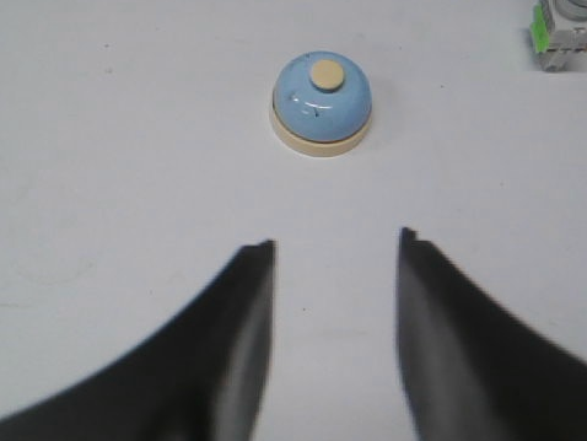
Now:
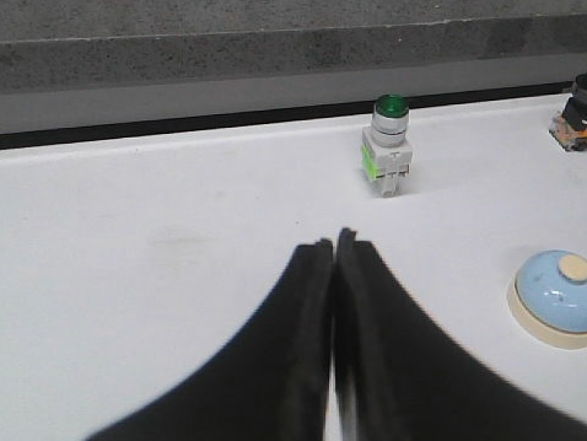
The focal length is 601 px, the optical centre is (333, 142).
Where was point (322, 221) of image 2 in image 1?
[470, 90]
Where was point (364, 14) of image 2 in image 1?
out of view
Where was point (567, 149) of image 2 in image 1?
out of view
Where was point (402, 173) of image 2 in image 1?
[577, 50]
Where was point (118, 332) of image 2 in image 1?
[247, 178]
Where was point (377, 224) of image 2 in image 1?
[532, 104]
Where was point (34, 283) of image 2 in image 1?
[166, 107]
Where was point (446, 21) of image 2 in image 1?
out of view
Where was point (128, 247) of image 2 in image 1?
[260, 83]
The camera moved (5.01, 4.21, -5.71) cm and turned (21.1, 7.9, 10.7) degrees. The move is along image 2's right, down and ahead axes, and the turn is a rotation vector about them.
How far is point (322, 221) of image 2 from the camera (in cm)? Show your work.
In image 1: (470, 90)
Lens distortion: small
Without the rotation = (470, 90) rotated by (-21.1, -7.9, -10.7) degrees = (396, 296)
Disparity in y = 296 - 221 = 75 px
Pixels from centre = 296 - 142 = 154 px
Depth = (focal length * move down - pixels from centre * move ahead) / disparity = (601 * 4.21 - 154 * (-5.71)) / 75 = (2530.21 - (-879.34)) / 75 = 3409.55 / 75 = 45.5 cm
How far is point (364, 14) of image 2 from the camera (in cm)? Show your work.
In image 1: out of view, so can't triangulate
Depth: about 51.9 cm
